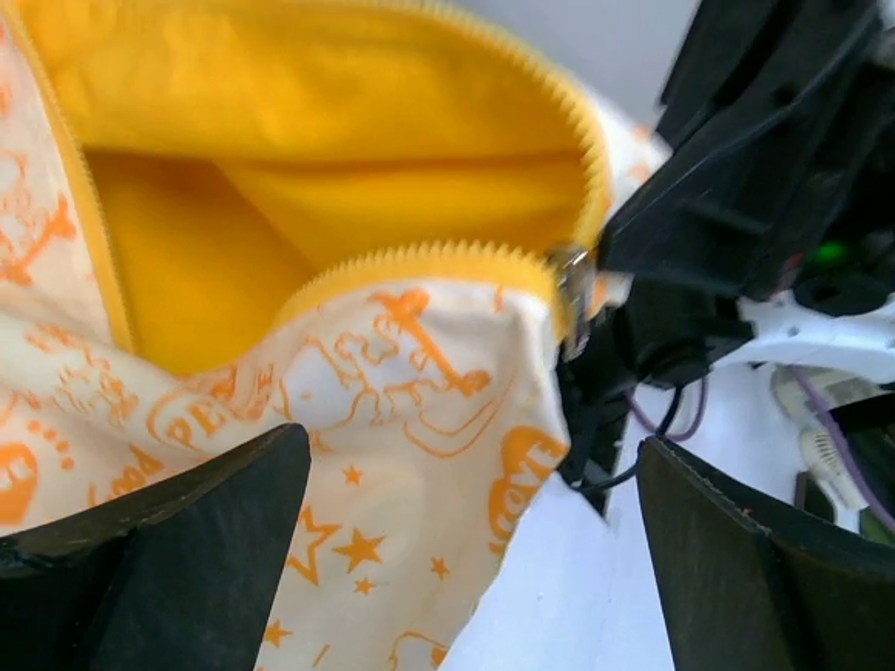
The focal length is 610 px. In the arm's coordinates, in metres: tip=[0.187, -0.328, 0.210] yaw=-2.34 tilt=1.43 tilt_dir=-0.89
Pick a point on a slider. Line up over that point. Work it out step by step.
Slider: pixel (571, 295)
Going straight down, the gripper lands at: (371, 487)
Gap right in the image ≈ 0.016 m
Gap up in the image ≈ 0.041 m
Image right, in the arm's axes = (cos(yaw), sin(yaw)) = (cos(-2.34), sin(-2.34)) = (-0.696, -0.718)
Image up, in the arm's axes = (-sin(yaw), cos(yaw)) = (0.718, -0.696)
Move = gap right × image right + gap up × image up = 0.016 × (-0.696, -0.718) + 0.041 × (0.718, -0.696) = (0.018, -0.040) m
Target = tip + move = (0.187, -0.328) + (0.018, -0.040) = (0.205, -0.368) m
Distance to move = √(0.018² + (-0.040)²) = 0.044 m
Lined up to begin with (within 0.02 m)? 0.044 ≥ 0.02, so no
